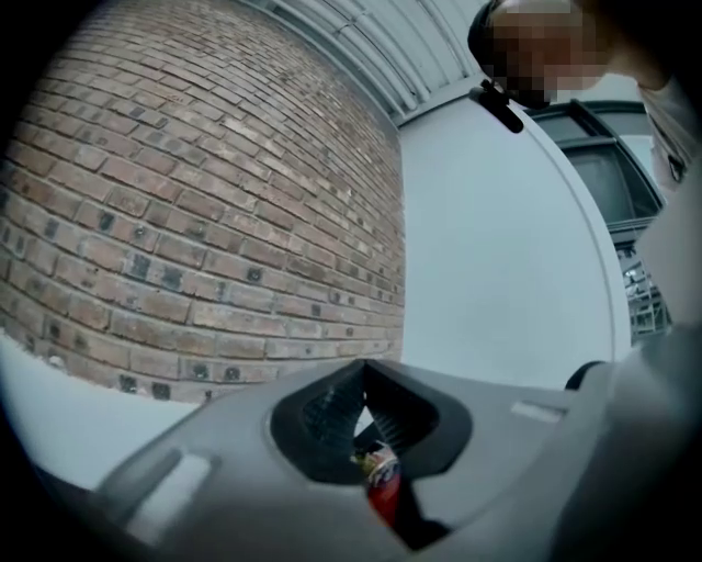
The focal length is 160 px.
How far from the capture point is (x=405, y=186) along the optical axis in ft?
3.701

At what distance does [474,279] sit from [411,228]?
0.490 meters

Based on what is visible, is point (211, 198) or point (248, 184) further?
point (248, 184)

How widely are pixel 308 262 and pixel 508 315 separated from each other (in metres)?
0.848

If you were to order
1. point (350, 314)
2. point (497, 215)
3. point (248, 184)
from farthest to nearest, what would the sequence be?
point (497, 215) → point (350, 314) → point (248, 184)

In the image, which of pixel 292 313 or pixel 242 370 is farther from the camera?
pixel 292 313

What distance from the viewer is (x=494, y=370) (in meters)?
0.539

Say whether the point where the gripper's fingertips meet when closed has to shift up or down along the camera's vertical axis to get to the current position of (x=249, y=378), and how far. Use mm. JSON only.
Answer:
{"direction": "down", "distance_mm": 183}

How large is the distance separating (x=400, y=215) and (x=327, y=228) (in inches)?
25.46

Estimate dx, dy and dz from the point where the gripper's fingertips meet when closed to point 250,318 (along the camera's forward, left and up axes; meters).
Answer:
(0.233, 0.255, -0.042)

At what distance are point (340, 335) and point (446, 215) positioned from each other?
34.80 inches

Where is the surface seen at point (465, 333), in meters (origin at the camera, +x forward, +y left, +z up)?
(0.672, -0.513, -0.258)

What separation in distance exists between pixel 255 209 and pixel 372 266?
49.7 cm

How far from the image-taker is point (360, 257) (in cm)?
66.1

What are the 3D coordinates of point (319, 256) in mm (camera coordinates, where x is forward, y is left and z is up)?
(516, 116, 70)

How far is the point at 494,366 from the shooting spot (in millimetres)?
546

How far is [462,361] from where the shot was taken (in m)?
0.641

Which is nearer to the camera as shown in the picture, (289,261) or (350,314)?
(289,261)

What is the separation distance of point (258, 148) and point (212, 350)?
21.63 inches

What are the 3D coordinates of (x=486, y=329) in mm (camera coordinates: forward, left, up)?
(617, -590, -235)

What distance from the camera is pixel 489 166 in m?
0.742

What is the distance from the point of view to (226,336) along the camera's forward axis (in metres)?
0.297

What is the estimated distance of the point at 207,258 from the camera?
286mm

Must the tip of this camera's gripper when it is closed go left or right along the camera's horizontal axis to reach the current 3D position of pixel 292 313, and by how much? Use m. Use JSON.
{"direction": "left", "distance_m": 0.181}

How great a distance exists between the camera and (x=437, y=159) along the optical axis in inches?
39.48

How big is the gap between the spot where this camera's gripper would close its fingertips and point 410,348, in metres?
0.822

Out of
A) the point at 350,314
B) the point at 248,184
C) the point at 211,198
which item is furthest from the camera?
the point at 350,314
